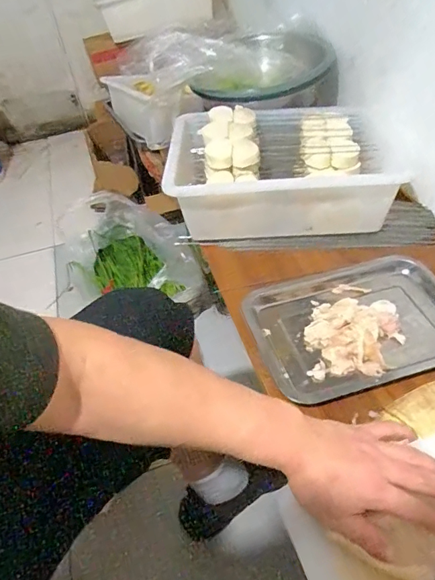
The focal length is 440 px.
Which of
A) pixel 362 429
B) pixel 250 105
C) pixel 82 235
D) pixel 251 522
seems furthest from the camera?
pixel 82 235

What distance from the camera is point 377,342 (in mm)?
597

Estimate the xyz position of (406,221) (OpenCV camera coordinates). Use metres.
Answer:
(0.342, -0.124, 0.792)

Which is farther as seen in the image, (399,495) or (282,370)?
(282,370)

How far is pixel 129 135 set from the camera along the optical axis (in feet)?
3.949

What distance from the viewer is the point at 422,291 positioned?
0.685 meters

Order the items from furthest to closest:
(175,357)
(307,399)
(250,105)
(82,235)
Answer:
(82,235), (250,105), (307,399), (175,357)

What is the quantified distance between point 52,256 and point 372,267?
3.168 ft

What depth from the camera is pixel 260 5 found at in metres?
1.216

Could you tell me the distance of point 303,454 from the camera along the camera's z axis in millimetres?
393

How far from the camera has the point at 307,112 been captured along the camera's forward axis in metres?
0.878

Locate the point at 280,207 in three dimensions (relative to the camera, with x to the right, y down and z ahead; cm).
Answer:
(10.6, -13.9, 74.3)

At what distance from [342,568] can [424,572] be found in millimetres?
65

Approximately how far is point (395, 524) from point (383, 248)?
492 mm

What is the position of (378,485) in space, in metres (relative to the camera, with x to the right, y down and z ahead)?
(0.141, 0.172, 0.385)

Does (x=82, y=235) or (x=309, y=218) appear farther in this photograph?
(x=82, y=235)

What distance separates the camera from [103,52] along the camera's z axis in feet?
4.758

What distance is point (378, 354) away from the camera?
59.3cm

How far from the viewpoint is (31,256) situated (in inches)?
52.31

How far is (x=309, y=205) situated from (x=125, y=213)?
63.7cm

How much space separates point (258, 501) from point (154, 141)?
887 mm

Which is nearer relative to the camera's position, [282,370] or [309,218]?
[282,370]

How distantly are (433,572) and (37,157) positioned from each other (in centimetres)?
159.0
